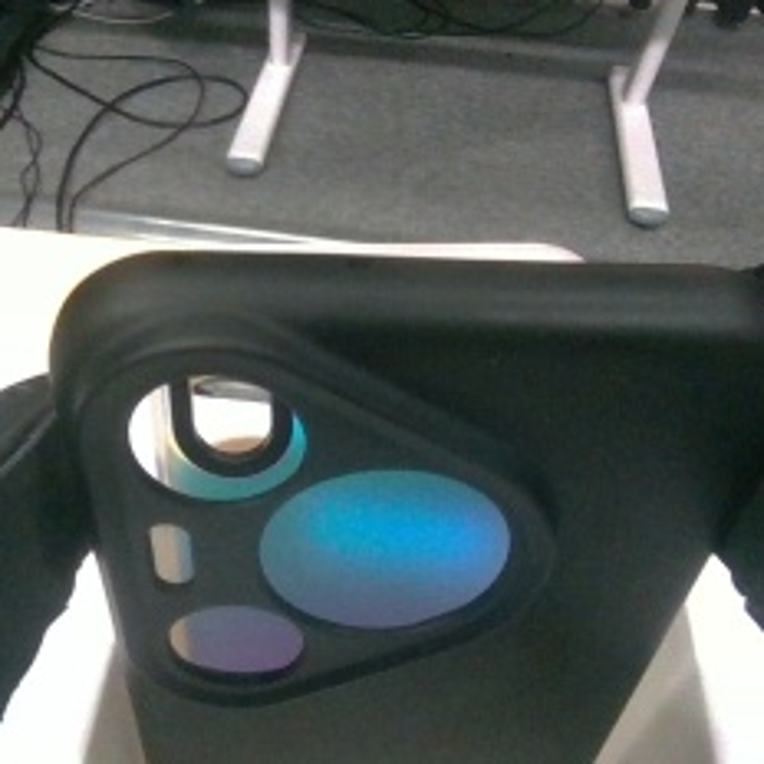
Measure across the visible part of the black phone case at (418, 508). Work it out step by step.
Physical span ≈ 7.3 cm
Edges: (93, 508), (736, 508)
Apparent span = 736 − 93 = 643 px
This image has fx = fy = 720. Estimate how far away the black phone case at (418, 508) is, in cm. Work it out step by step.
Distance from the camera = focal length × physical span ÷ apparent span = 720 × 7.3 ÷ 643 = 8.2 cm
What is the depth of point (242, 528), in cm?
8.3
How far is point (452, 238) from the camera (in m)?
1.268
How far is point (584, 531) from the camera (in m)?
0.083
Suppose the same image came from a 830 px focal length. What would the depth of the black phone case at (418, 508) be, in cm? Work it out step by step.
Distance from the camera = focal length × physical span ÷ apparent span = 830 × 7.3 ÷ 643 = 9.4 cm
